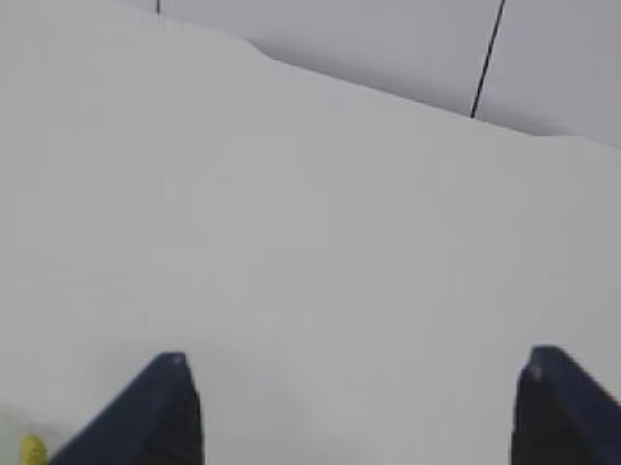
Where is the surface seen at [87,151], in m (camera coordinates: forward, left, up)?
(0.873, 0.220, 0.081)

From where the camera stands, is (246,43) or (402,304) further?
(246,43)

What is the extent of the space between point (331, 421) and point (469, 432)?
0.343 feet

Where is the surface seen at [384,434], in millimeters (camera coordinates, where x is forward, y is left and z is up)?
(653, -56, -150)

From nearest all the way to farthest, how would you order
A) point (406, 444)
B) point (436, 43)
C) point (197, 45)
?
point (406, 444), point (436, 43), point (197, 45)

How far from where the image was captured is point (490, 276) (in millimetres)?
783

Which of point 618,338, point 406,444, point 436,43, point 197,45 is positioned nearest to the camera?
point 406,444

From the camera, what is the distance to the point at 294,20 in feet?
3.261

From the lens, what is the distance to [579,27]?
0.858 metres

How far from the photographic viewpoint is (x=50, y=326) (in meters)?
0.707

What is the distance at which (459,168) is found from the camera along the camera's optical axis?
899mm

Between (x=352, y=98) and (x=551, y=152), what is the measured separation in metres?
0.229

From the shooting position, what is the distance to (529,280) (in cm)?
78.5

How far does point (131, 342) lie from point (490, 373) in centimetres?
28.8

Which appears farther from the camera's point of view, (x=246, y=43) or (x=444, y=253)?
(x=246, y=43)

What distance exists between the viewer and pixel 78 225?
0.794m

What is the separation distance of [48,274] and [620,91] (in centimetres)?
58.9

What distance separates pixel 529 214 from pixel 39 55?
0.568m

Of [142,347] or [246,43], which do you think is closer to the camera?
[142,347]

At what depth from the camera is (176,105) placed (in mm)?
942

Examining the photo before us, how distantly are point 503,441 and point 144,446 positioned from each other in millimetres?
603

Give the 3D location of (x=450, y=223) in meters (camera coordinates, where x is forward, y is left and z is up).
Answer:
(0.834, -0.135, 0.009)

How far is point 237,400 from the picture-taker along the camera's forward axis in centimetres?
66.7
